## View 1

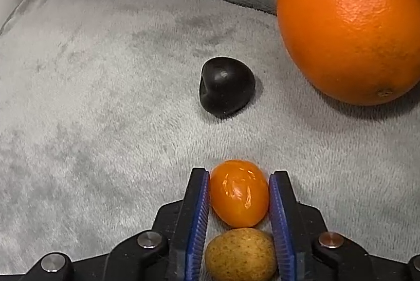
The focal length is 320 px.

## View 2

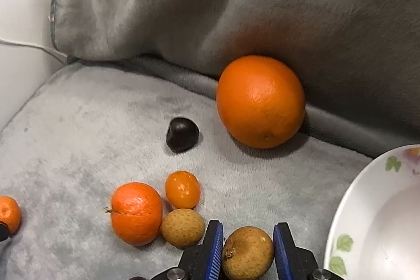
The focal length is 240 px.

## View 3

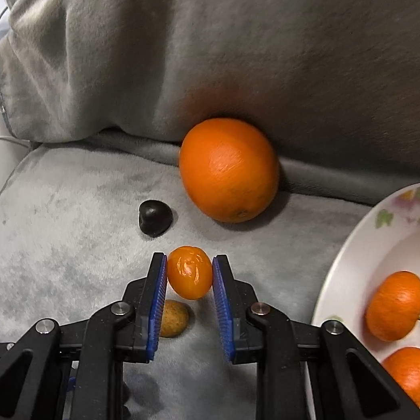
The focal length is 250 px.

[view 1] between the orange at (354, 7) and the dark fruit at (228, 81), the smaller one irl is the dark fruit.
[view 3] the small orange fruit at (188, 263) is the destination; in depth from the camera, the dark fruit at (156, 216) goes closer
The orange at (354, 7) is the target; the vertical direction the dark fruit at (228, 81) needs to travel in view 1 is up.
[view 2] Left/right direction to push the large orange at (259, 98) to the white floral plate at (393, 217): right.
